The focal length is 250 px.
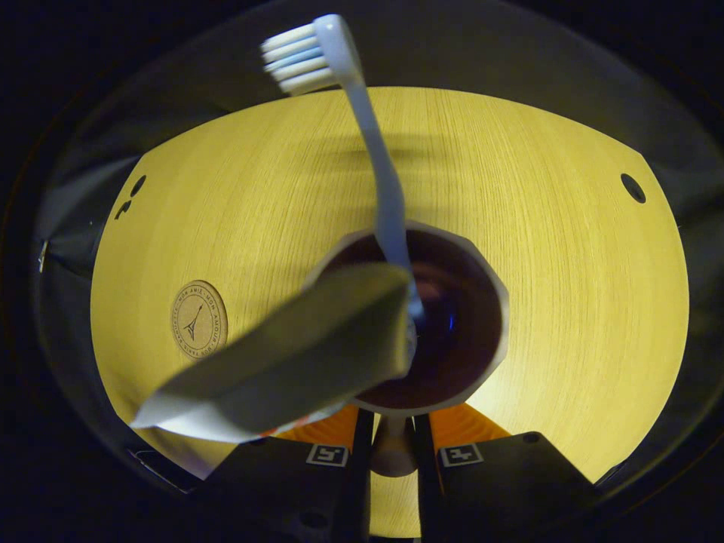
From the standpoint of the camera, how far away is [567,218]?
0.171m

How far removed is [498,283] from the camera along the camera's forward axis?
78mm

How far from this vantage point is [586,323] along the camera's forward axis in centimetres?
14.9

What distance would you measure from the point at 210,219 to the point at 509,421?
374 mm

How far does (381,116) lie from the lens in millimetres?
223

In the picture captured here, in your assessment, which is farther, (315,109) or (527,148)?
(315,109)

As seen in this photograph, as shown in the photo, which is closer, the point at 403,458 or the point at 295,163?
the point at 403,458

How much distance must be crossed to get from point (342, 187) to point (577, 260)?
23.7cm

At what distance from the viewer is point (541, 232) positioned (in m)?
0.173

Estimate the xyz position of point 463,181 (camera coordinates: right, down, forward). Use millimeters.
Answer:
(90, -94, 193)

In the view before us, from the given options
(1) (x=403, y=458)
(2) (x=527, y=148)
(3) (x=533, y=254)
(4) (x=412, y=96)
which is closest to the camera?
(1) (x=403, y=458)

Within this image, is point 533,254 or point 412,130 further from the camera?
point 412,130

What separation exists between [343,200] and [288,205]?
0.053 meters

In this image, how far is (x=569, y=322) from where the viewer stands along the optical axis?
0.153 meters

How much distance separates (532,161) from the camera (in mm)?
188

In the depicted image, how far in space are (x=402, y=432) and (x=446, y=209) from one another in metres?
0.184

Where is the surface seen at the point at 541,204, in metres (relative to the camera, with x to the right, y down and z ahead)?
(0.169, -0.076, 0.178)

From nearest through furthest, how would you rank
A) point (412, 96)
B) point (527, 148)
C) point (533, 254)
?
point (533, 254) → point (527, 148) → point (412, 96)

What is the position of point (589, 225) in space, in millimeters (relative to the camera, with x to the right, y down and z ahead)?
(235, -59, 165)

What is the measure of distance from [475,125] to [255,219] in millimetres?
262

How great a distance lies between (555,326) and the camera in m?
0.155

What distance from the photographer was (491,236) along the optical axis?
0.589 ft

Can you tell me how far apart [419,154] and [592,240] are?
20.6 cm
